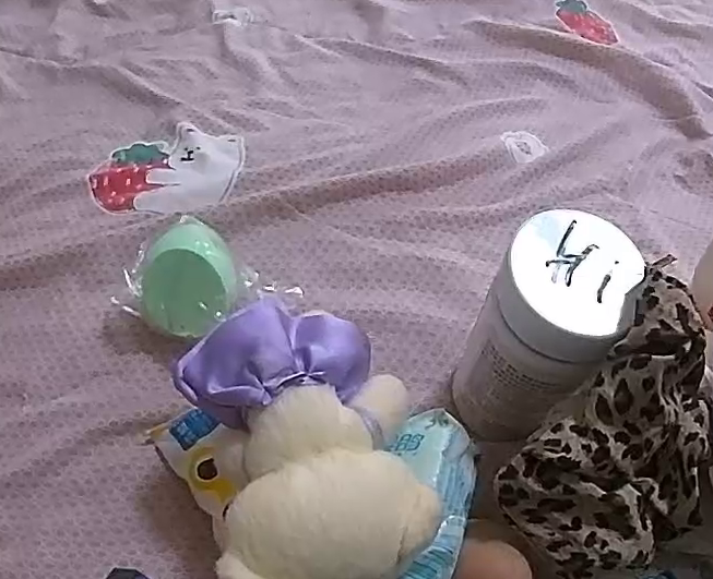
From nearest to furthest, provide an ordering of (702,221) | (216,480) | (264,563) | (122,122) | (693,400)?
(264,563) → (693,400) → (216,480) → (702,221) → (122,122)

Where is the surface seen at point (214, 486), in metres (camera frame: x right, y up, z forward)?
(-0.053, -0.071, 0.235)

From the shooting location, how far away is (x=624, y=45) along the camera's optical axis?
0.531 meters

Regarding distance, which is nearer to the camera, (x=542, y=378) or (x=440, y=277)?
(x=542, y=378)

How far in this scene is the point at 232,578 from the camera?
16.3 centimetres

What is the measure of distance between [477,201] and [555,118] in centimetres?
12.0

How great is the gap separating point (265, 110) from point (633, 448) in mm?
330

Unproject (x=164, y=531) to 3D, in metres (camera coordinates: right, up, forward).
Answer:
(-0.073, -0.088, 0.232)

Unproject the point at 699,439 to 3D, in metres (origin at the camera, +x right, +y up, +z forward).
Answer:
(0.109, -0.046, 0.189)

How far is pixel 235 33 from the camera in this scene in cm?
50.6

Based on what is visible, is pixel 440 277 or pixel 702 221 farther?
pixel 702 221

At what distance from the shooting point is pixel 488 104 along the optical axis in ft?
1.444

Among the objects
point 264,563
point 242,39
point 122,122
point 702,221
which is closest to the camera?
point 264,563

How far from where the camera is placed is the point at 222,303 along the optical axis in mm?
275

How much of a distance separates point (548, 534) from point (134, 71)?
0.425m

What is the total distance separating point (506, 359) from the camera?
22.6cm

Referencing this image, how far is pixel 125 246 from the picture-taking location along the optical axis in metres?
0.317

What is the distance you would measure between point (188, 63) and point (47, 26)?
16.4cm

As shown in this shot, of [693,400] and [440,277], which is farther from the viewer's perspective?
[440,277]

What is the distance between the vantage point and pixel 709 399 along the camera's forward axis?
20.2cm

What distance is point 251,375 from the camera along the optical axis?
0.645ft

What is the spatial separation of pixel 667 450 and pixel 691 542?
43 millimetres

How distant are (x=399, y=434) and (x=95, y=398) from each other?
0.135 metres
